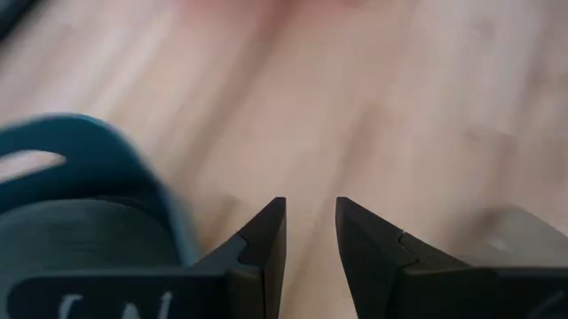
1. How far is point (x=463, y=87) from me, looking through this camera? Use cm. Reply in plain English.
The depth of point (x=463, y=87) is 28.7 cm.
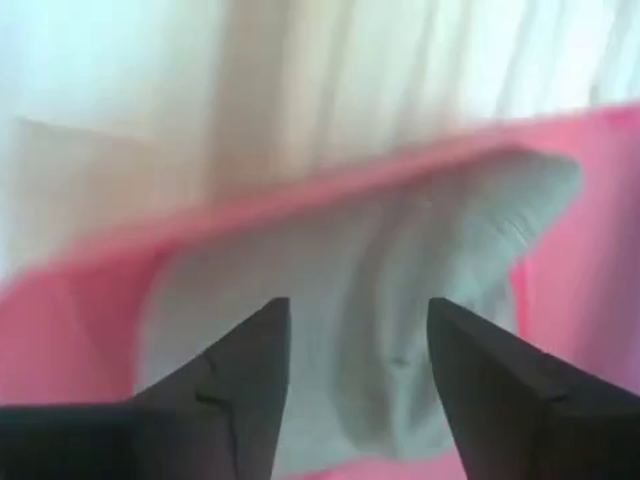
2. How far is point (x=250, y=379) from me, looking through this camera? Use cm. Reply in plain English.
The depth of point (x=250, y=379) is 6.6 cm.
